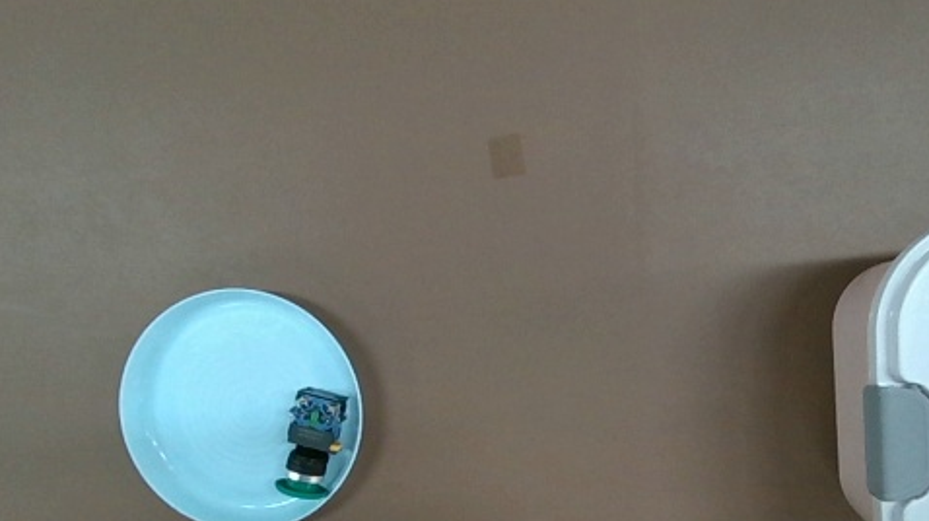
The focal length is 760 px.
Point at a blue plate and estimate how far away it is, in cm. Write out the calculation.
Position in the image: (216, 368)
Endpoints: (119, 411), (362, 411)
Size in pixels = 362 - 119 = 243 px
True size ≈ 18.6 cm
Depth = focal length × true size / size in pixels = 760 × 18.6 / 243 = 58.2 cm
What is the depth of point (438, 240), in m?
0.56
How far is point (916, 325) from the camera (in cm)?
39.9
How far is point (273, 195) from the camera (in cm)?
55.8
